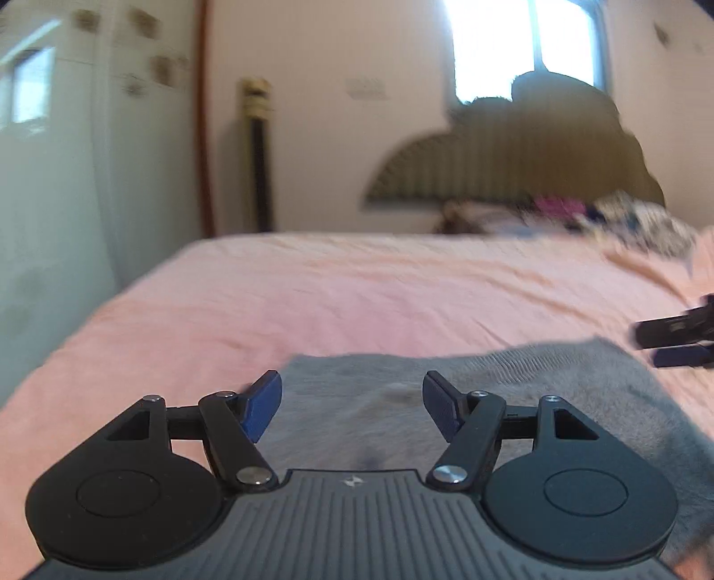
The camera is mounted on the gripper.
Tell me the distance between the camera and the surface at (x=579, y=142).
Answer:
roughly 51.1 inches
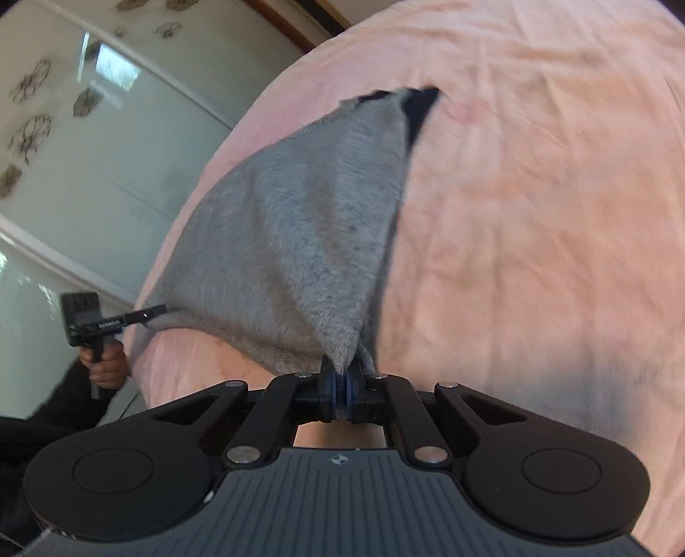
Tell me the distance between the camera and the surface at (x=398, y=193).
Answer:
roughly 8.0 inches
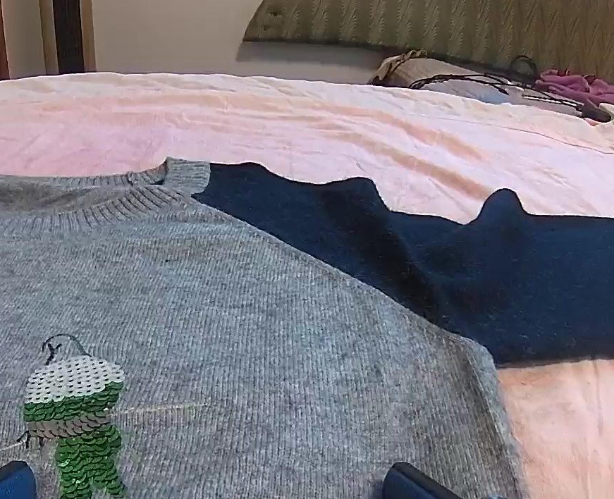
Tell me the distance between the camera and the surface at (x=352, y=318).
Answer:
roughly 7.9 inches
